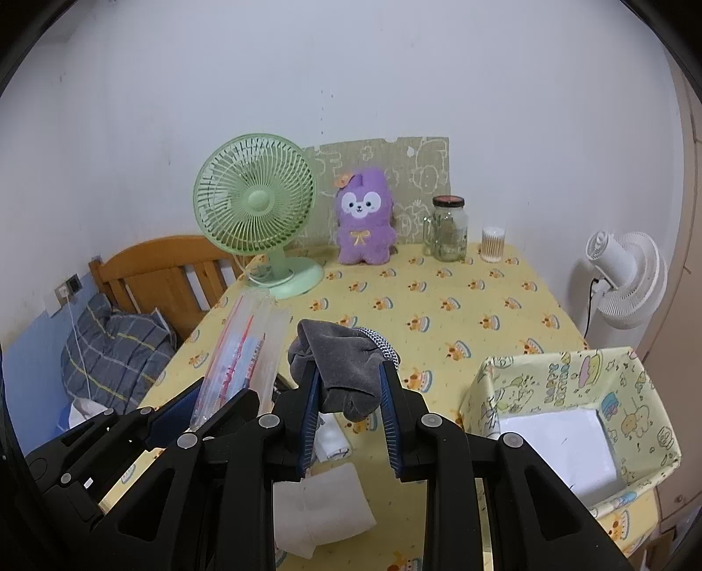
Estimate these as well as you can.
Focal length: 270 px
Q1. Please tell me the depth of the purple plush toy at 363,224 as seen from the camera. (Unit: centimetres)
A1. 58 cm.

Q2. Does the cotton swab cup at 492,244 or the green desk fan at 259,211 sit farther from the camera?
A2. The cotton swab cup.

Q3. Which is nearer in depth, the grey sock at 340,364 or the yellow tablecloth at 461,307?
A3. The grey sock.

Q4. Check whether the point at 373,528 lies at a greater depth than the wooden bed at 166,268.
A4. No.

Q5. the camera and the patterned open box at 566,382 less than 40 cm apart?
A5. Yes.

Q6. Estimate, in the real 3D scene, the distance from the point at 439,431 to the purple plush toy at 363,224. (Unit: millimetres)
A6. 545 mm.

